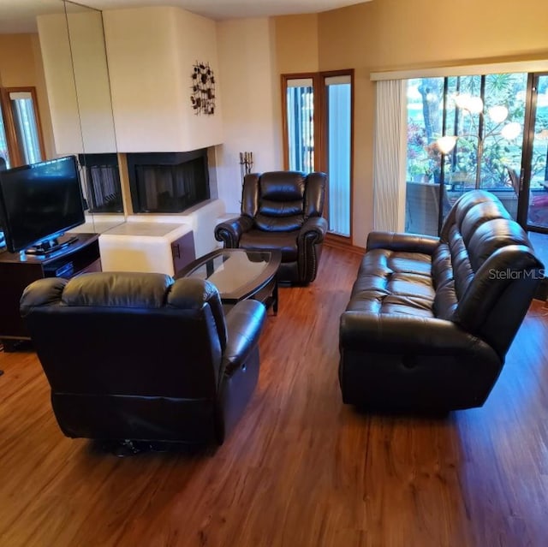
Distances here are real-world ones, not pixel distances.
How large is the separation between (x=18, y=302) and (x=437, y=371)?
2940 millimetres

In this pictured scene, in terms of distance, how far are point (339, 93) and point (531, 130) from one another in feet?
7.83

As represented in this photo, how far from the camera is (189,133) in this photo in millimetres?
5730

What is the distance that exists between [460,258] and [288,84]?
390cm

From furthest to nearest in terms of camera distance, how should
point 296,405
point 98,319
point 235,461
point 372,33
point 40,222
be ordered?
point 372,33, point 40,222, point 296,405, point 235,461, point 98,319

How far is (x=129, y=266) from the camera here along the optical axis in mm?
5316

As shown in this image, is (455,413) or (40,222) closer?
(455,413)

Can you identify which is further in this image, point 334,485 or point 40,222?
point 40,222

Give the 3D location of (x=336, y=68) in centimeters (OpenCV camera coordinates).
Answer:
(72, -234, 609)

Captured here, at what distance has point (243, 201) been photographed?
5688 mm

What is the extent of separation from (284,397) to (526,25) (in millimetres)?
3564

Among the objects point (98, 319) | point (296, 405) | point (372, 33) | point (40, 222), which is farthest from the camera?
point (372, 33)

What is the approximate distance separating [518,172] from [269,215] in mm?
2394

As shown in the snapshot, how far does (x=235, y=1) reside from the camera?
16.9 feet

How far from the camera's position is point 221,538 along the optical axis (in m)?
2.22

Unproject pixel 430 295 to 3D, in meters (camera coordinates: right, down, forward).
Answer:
(1.02, 0.15, 3.51)

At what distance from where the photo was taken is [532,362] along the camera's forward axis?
3.59 m

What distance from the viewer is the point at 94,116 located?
212 inches

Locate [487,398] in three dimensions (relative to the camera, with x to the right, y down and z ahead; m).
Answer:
(1.23, 0.72, 3.07)

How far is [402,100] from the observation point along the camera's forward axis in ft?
17.8

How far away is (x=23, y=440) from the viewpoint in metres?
2.93

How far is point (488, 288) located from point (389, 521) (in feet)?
3.78

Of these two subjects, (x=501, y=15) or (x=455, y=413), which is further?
(x=501, y=15)
